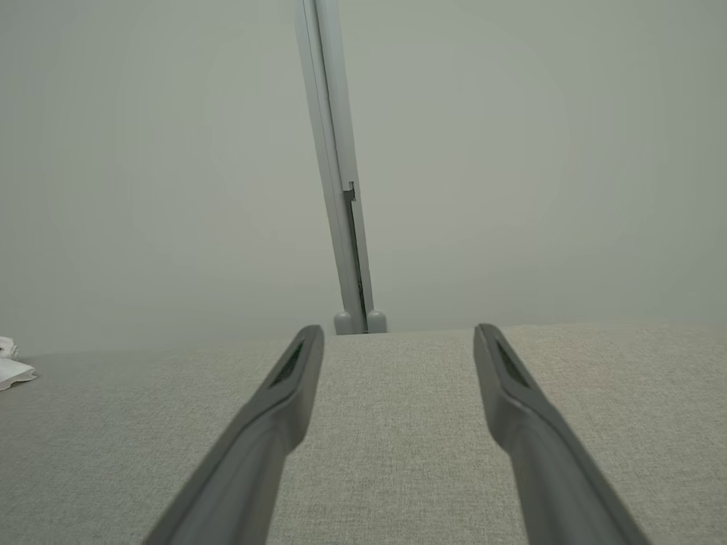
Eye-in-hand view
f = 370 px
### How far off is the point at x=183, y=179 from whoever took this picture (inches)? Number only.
28.9

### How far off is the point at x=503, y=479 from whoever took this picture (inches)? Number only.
9.4

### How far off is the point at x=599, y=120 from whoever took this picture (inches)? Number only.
23.7

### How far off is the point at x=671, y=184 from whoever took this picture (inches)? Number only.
24.7

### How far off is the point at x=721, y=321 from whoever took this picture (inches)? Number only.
28.2

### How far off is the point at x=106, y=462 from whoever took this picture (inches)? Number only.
11.7

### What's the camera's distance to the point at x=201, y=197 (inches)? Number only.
29.3

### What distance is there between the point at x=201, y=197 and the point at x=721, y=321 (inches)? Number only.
42.8

